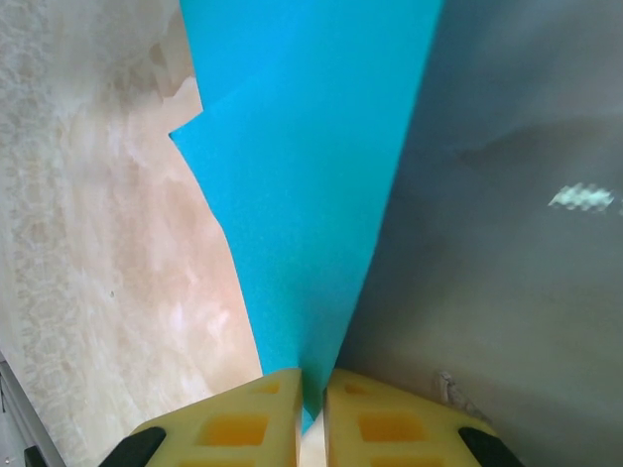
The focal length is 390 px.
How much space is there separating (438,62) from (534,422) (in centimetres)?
6.4

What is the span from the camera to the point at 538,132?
60mm

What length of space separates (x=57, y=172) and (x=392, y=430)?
25.7 centimetres

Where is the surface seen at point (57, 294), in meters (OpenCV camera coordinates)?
(-0.182, 0.044, 0.275)

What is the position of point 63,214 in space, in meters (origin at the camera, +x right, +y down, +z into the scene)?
(-0.155, -0.012, 0.243)

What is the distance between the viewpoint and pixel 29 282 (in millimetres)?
339

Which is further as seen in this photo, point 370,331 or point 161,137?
point 161,137

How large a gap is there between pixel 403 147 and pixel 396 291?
0.096ft

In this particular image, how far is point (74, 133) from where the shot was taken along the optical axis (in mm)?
213

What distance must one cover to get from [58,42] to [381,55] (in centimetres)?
22.2

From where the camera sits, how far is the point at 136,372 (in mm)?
185

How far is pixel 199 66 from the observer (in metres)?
0.121

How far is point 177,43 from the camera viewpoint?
0.130 meters

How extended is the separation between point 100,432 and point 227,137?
22.0 centimetres

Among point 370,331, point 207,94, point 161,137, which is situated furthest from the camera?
point 161,137

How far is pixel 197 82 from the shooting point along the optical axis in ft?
0.405

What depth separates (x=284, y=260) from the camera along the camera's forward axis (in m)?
0.105

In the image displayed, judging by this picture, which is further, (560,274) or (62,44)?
(62,44)

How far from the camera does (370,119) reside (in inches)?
3.16

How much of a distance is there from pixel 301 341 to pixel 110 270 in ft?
0.445

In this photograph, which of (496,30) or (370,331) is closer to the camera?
(496,30)

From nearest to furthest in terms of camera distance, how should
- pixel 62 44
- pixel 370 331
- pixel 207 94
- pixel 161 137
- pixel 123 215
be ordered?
pixel 370 331 < pixel 207 94 < pixel 161 137 < pixel 123 215 < pixel 62 44

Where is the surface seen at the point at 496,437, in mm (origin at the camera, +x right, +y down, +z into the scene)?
(29, 32, 60)
